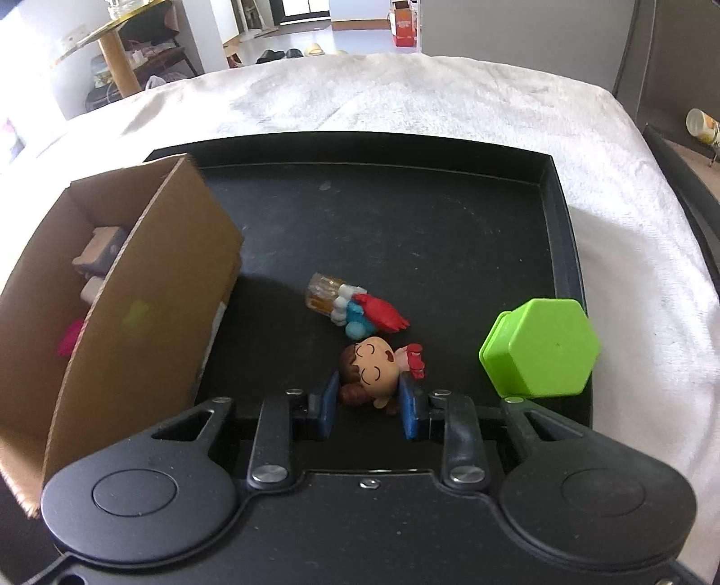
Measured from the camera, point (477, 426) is 7.5 centimeters away.
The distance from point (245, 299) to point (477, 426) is 18.7 centimeters.
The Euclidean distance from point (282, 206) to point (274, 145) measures 7.0 centimeters.
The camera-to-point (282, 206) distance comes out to 26.6 centimeters.
